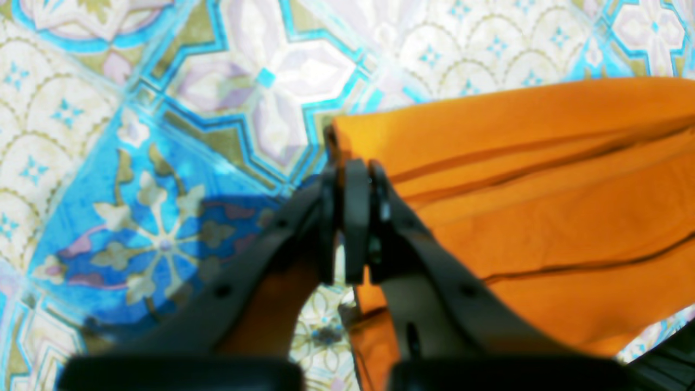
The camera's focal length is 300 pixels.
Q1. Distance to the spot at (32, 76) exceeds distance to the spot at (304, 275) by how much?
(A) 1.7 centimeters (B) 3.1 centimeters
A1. (B) 3.1 centimeters

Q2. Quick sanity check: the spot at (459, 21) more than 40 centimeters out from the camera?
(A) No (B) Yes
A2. (A) No

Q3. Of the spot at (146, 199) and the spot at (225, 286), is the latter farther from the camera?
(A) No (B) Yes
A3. (A) No

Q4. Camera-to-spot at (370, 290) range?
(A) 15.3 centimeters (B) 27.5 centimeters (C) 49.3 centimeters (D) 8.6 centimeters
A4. (A) 15.3 centimeters

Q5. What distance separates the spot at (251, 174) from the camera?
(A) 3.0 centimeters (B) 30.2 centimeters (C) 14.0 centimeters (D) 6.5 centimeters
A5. (C) 14.0 centimeters

